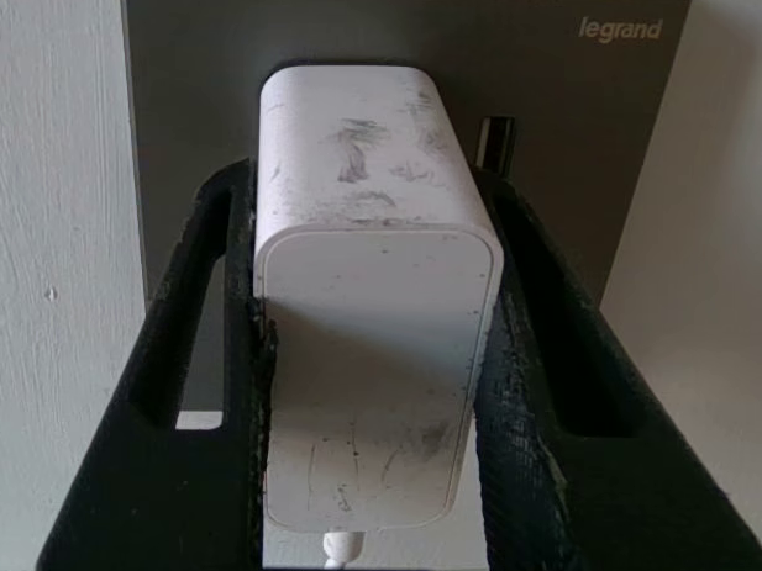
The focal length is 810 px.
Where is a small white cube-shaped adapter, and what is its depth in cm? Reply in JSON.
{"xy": [378, 249], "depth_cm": 9.5}
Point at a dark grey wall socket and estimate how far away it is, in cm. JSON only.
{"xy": [542, 52], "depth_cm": 12.8}
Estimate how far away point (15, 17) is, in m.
0.134
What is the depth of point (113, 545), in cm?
6.8
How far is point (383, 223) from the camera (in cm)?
9.5
